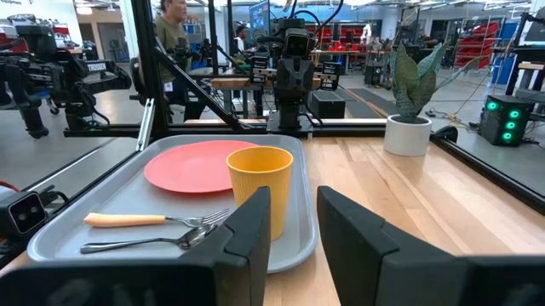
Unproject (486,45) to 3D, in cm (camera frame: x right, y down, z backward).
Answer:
(334.3, -169.8, -428.7)

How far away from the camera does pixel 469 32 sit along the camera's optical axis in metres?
4.365

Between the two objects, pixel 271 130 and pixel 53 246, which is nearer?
pixel 53 246

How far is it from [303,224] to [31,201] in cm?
36.8

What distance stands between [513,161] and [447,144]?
116.11 inches

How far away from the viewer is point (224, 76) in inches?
83.69

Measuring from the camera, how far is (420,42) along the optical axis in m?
4.613

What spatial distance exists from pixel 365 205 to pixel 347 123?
0.406 metres

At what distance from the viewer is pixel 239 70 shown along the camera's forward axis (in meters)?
2.216

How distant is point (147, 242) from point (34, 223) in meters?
0.160

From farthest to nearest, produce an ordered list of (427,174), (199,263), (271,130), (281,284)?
(271,130) > (427,174) > (281,284) > (199,263)

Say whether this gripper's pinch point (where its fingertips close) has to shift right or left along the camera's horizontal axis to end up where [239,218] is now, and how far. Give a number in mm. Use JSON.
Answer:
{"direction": "left", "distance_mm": 20}

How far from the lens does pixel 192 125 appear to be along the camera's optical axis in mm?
797

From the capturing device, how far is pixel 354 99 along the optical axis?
4170 mm

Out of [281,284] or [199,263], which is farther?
[281,284]

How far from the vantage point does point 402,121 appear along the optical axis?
626 millimetres

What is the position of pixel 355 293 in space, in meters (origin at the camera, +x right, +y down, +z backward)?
(0.022, 0.037, -0.073)

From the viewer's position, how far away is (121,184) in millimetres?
502

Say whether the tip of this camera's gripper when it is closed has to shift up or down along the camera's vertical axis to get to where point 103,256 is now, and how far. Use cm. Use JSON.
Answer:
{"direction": "down", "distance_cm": 10.5}

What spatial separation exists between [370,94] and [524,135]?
204.5 cm

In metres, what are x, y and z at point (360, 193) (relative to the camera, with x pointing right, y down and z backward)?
(0.148, 0.067, -0.468)

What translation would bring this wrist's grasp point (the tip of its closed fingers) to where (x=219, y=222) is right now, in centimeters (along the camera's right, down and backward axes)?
(-8.8, 8.0, -29.0)

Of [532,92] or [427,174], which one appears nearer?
[427,174]

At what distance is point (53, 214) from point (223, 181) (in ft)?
0.836

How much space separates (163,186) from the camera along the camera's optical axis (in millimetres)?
463

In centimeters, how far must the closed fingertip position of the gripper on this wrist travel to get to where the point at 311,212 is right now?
27.8

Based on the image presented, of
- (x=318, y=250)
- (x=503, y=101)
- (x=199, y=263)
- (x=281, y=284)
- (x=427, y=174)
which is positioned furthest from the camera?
(x=503, y=101)
